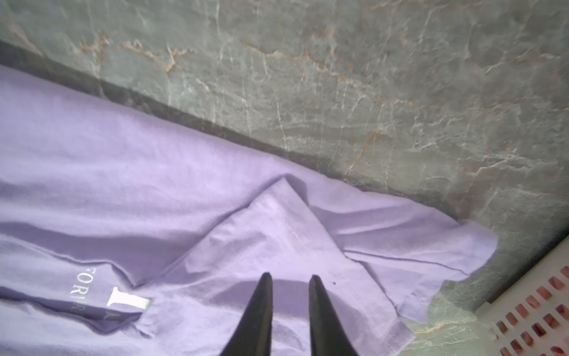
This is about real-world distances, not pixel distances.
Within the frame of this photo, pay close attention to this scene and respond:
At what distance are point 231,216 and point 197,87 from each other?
0.229 ft

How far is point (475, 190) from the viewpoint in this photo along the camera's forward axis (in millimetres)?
137

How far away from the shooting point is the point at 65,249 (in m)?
0.120

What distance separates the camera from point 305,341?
0.577 feet

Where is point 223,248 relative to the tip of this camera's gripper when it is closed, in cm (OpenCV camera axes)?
(-4.3, -0.5, 3.6)

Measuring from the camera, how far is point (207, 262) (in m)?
0.135

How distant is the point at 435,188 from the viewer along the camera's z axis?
0.134 metres

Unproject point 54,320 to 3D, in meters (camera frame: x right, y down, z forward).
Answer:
(-0.173, 0.101, 0.147)

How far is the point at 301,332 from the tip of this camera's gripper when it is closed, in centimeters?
10.5

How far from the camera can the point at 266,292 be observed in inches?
3.18

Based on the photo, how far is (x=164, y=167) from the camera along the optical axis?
108mm

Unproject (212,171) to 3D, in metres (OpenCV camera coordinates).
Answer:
(-0.043, -0.001, 0.112)

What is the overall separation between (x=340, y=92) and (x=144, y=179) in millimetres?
116

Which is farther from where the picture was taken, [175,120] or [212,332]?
[212,332]

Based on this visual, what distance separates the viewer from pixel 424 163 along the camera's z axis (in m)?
0.126

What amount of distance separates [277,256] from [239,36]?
12.3 cm

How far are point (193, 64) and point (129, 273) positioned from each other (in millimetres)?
128

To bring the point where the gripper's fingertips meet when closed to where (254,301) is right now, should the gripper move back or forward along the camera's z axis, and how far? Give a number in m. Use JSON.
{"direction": "back", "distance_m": 0.019}

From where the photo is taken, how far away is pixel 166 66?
3.75 inches

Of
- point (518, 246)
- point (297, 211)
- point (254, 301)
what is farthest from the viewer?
point (518, 246)

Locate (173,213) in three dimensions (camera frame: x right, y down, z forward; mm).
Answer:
(-70, 23, 121)

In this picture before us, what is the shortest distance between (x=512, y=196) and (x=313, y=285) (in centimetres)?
16.1

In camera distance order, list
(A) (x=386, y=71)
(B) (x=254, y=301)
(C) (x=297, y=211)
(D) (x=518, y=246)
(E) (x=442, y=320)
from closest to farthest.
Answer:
(B) (x=254, y=301) → (A) (x=386, y=71) → (C) (x=297, y=211) → (D) (x=518, y=246) → (E) (x=442, y=320)

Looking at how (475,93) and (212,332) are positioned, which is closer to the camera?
(475,93)

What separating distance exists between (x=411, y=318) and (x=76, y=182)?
0.865 feet

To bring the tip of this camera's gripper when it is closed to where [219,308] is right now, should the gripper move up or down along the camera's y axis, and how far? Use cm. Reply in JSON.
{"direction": "down", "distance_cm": 4.4}

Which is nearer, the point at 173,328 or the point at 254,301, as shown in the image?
the point at 254,301
